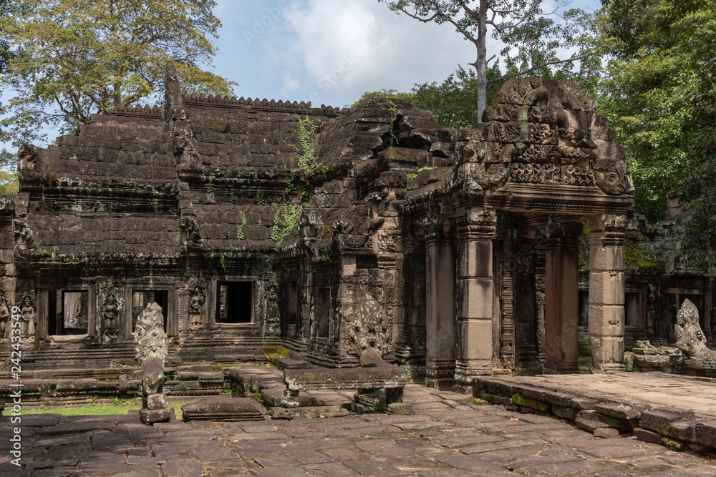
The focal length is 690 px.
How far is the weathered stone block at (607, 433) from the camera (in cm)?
831.2
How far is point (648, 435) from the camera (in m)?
8.016
